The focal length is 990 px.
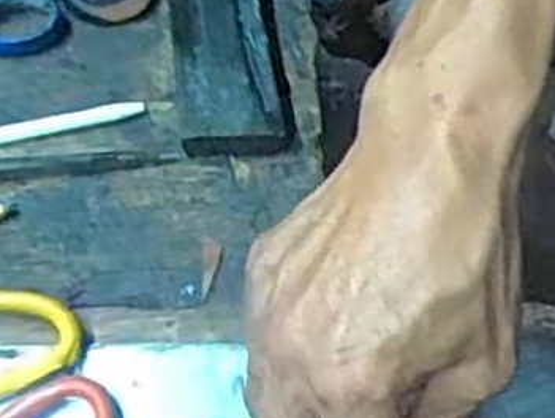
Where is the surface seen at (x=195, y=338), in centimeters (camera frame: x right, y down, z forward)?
(-3.3, 5.1, 40.4)

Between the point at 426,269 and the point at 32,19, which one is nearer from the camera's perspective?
the point at 426,269

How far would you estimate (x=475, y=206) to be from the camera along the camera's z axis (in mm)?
293

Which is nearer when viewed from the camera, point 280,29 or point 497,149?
point 497,149

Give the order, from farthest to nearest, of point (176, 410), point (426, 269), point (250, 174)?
point (250, 174)
point (176, 410)
point (426, 269)

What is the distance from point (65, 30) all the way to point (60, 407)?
0.234 meters

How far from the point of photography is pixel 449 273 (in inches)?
11.36

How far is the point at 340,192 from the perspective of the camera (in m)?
0.313

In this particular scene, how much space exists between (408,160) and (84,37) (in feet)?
0.949

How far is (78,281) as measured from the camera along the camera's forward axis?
0.453m

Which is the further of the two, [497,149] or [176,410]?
[176,410]

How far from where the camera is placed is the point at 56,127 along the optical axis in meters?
0.498

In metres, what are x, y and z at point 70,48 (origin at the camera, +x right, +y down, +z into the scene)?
(-0.111, -0.086, 0.536)

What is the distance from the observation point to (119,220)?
470 millimetres

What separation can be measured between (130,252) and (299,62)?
15.1cm

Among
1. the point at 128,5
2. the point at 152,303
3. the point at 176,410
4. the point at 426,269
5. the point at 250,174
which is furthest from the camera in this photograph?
the point at 128,5

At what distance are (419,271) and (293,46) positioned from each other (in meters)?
0.281

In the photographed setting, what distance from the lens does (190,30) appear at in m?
0.531

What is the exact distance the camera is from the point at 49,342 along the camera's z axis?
402 millimetres

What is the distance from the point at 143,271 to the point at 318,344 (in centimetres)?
17.7

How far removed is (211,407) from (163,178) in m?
0.137

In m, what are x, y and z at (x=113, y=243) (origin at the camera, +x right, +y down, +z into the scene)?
(-0.075, 0.015, 0.463)

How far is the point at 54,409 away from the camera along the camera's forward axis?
38.5 centimetres
